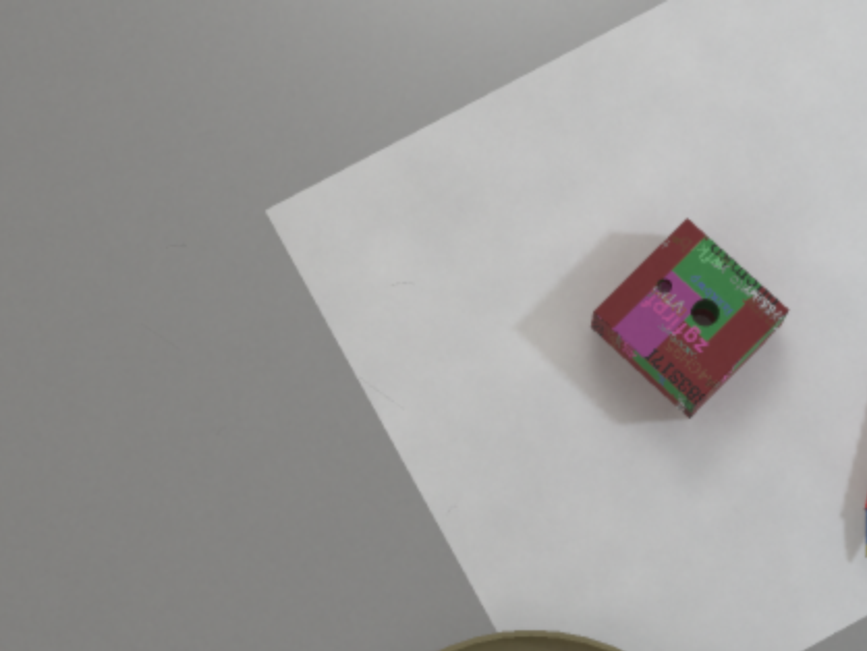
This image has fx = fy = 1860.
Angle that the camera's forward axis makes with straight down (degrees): 17
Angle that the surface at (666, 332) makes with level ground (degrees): 0
